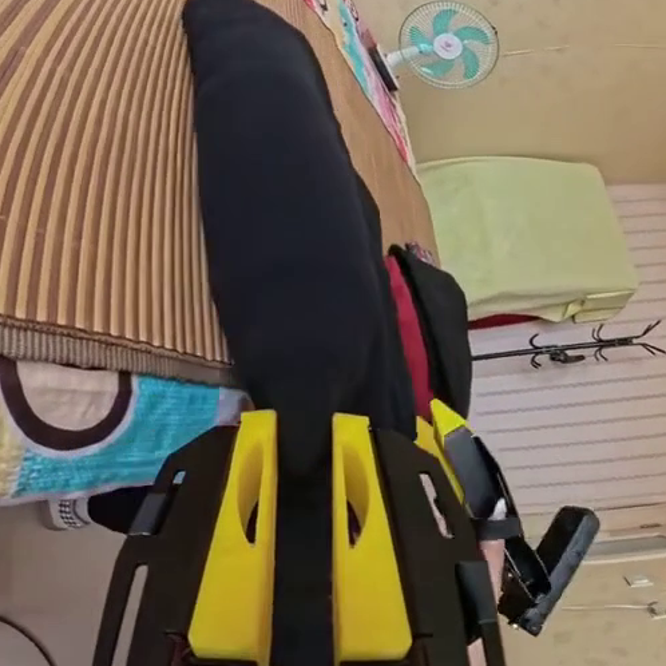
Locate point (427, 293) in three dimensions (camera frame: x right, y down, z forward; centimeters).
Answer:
(17.7, -7.8, 71.1)

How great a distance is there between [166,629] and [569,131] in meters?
2.781

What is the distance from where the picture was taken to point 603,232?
2061 millimetres

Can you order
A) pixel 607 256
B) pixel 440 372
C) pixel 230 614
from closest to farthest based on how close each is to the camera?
1. pixel 230 614
2. pixel 440 372
3. pixel 607 256

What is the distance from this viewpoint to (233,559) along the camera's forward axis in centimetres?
6.5

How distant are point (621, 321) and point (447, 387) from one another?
2340 mm

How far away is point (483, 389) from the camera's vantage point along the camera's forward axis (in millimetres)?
2500

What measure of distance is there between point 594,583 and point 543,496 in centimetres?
128.9

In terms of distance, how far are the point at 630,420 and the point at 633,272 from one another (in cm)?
97.4

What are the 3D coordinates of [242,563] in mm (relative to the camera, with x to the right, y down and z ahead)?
(-18, 46, 65)

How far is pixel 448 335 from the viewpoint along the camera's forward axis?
29.70 inches

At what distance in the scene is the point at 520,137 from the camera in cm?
207.7

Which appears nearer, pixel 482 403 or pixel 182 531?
pixel 182 531

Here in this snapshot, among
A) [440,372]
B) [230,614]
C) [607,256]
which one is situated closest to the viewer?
[230,614]

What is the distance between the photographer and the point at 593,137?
77.39 inches

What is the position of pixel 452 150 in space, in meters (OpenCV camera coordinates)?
(0.747, -1.175, 2.239)

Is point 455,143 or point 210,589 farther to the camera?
point 455,143

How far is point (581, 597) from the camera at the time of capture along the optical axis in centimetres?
98.4

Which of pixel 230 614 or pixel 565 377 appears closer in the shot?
pixel 230 614

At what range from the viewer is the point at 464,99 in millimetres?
1839

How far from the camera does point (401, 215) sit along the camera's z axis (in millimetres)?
956

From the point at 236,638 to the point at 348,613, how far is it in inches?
0.85

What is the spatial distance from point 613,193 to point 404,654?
3.340 meters
